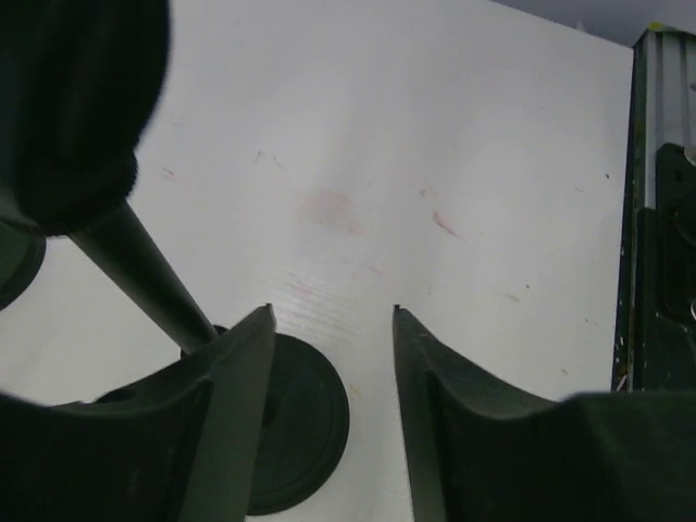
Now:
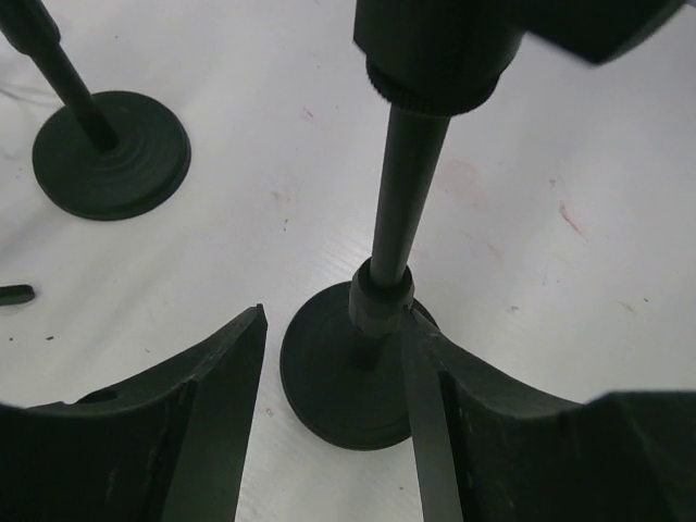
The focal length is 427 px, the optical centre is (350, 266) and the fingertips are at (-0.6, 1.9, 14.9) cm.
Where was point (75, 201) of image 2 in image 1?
out of view
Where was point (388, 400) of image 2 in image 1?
[290, 452]
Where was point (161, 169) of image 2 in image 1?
[8, 264]
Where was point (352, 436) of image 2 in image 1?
[259, 501]
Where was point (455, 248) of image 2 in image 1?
[337, 277]
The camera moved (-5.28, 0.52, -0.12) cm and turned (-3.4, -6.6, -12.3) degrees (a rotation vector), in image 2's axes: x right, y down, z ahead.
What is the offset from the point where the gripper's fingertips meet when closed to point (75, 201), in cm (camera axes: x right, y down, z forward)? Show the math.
Same point in image 1: out of view, so can't triangulate
Estimated depth ≈ 30.0 cm
Right of the camera ≈ -19.6 cm
Down from the camera ≈ -4.6 cm
Offset = (right, down, depth) − fingertips = (-19.6, -4.6, 30.0) − (-0.6, 1.9, 14.9) = (-19.0, -6.5, 15.1) cm
If I closed now, would that point be between the fingertips? no
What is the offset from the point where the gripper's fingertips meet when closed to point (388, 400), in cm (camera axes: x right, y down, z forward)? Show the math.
Same point in image 1: (290, 452)
Lens distortion: small
With the camera's turn undone = (290, 452) rotated by (3.4, 6.6, 12.3) degrees = (306, 409)
Parallax in x = 306 − 388 = -82 px
Pixels from centre = 306 − 350 = -44 px
Depth = (focal length × move right − pixels from centre × move ahead) ÷ parallax = (427 × (-5.28) − (-44) × (-0.12)) ÷ (-82) = (-2254.56 − 5.28) ÷ (-82) = -2259.84 ÷ (-82) = 27.6 cm
Right of the camera = (x − centre x) × depth ÷ focal length = (388 − 350) × 27.6 ÷ 427 = 2.5 cm
Down from the camera = (y − centre y) × depth ÷ focal length = (400 − 266) × 27.6 ÷ 427 = 8.7 cm
Offset = (right, down, depth) − fingertips = (2.5, 8.7, 27.6) − (-0.6, 1.9, 14.9) = (3.1, 6.8, 12.7) cm
If I closed now, would that point be between the fingertips? no
